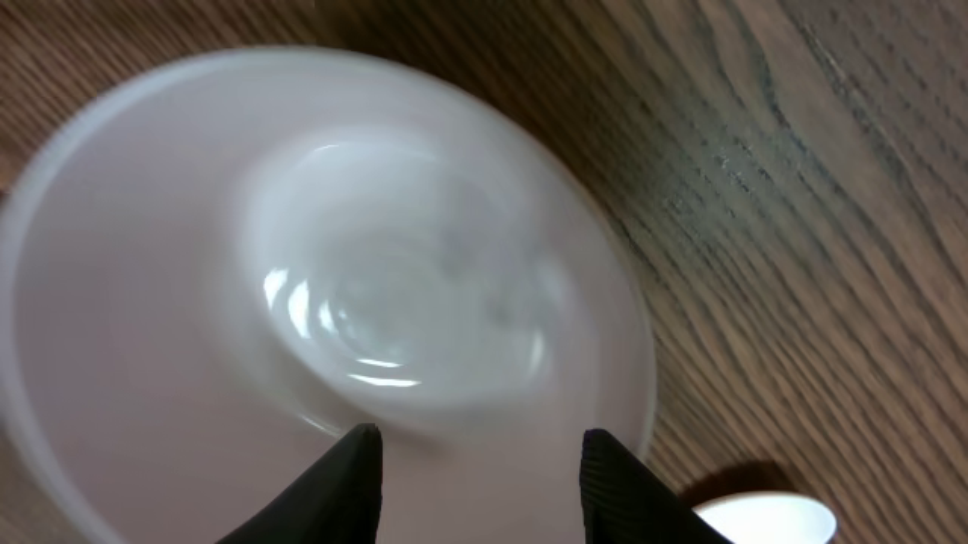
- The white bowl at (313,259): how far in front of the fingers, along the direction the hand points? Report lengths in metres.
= 0.047
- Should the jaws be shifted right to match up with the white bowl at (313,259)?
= Nope.
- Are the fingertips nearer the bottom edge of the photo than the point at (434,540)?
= Nope.
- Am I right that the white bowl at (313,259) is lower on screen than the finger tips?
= Nope.
